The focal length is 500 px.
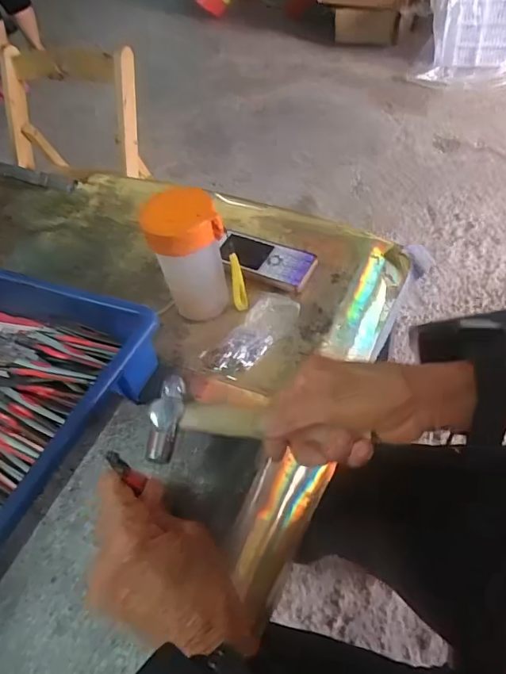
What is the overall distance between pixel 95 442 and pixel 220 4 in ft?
8.326

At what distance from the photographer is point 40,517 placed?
365 mm

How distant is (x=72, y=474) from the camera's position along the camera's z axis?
1.265 feet

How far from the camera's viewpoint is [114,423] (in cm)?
41.0

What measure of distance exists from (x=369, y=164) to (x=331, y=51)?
80.4cm

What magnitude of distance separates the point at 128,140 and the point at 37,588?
39.43 inches

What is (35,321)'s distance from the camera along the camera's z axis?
56.2 centimetres

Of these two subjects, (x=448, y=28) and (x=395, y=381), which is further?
(x=448, y=28)

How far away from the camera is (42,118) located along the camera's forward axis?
1680mm

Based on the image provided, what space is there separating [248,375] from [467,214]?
113.9 cm

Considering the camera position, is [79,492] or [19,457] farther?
[19,457]

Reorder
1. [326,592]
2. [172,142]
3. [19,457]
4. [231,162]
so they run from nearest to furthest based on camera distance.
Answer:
[19,457] → [326,592] → [231,162] → [172,142]

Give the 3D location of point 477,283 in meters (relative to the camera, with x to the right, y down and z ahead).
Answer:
(0.561, -0.134, 1.247)

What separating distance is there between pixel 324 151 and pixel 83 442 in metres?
1.437

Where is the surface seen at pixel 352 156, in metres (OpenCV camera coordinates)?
(0.318, -0.576, 1.591)

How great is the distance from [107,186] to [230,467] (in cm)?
49.7

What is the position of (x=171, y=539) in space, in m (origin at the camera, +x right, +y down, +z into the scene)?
(-0.043, 0.107, 0.264)

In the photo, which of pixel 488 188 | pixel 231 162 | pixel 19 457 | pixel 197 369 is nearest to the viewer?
pixel 19 457

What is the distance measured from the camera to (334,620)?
827 millimetres

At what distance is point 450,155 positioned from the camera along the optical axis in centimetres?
159.3

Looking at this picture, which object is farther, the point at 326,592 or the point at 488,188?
the point at 488,188

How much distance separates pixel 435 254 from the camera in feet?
4.304

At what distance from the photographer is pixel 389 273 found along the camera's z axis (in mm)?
577
